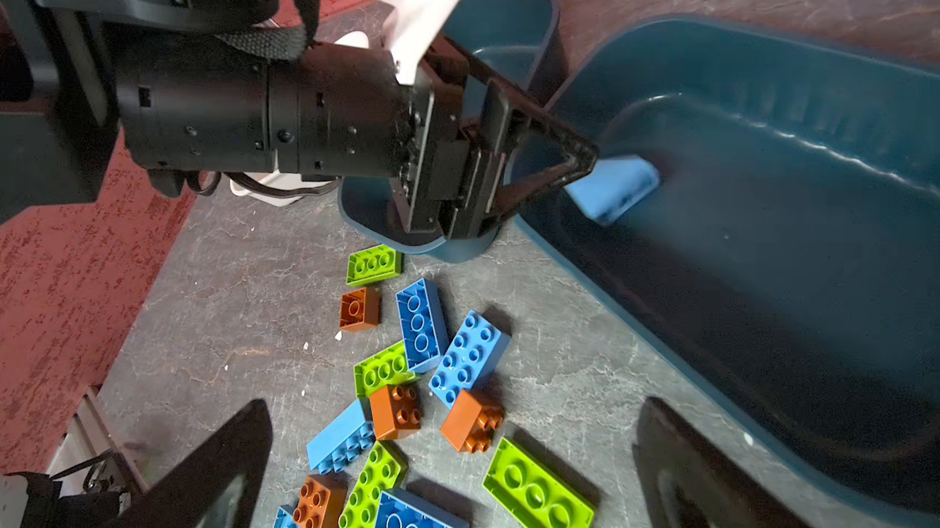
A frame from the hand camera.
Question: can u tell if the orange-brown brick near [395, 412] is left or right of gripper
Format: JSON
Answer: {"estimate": "left"}

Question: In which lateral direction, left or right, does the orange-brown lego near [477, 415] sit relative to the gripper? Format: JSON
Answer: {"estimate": "right"}

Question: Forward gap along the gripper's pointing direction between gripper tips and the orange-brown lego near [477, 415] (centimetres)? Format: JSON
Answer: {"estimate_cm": 9.9}

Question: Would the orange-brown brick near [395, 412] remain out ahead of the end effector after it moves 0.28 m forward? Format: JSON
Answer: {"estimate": false}

